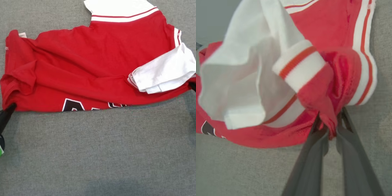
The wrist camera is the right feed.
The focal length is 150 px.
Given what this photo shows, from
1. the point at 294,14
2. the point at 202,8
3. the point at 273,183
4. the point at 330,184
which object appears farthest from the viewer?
the point at 202,8

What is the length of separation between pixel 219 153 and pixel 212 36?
33.97 inches

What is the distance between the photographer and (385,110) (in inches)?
4.82

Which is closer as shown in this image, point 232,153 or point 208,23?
point 232,153

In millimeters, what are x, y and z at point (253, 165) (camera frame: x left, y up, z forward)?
(50, -85, 206)

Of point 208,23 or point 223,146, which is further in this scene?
point 208,23

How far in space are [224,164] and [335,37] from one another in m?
0.24

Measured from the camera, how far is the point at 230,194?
22.4 centimetres

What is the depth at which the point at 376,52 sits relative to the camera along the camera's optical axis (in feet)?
0.47

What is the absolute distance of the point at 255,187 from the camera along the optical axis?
19.6cm

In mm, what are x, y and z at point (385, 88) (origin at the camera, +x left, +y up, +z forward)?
(-83, 9, 127)

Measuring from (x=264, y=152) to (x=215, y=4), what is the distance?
77.8cm

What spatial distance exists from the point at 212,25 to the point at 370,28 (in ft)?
2.97

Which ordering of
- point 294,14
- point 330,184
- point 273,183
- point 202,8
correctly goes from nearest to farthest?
point 330,184, point 273,183, point 294,14, point 202,8

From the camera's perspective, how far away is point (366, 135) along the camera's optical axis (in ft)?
0.42

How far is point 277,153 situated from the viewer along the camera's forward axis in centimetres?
18.5

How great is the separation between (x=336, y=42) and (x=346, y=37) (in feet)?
0.04

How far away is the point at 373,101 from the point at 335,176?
0.257 ft

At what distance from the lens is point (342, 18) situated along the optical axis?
18.0 centimetres

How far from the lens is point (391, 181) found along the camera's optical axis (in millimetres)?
106

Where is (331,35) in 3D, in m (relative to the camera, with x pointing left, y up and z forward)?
(-0.045, 0.078, 0.183)

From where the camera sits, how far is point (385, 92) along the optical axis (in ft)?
0.41
